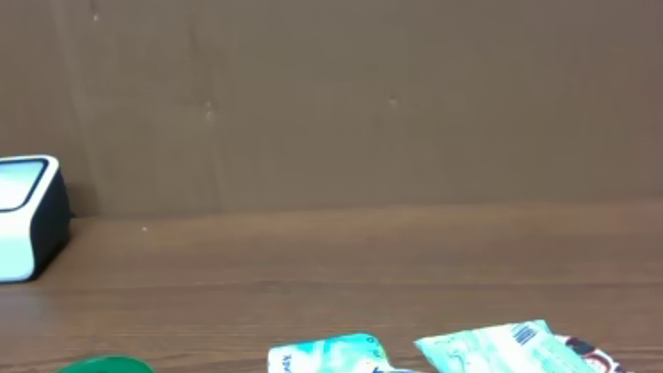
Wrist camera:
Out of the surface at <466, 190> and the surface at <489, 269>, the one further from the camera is the surface at <466, 190>.
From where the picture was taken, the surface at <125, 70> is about 24 inches away.
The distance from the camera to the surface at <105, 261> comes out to 22 inches.
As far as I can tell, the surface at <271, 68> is 23 inches from the camera.
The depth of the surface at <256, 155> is 25 inches.
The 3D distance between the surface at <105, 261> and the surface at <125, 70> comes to 8 inches.
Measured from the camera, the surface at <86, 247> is 23 inches away.
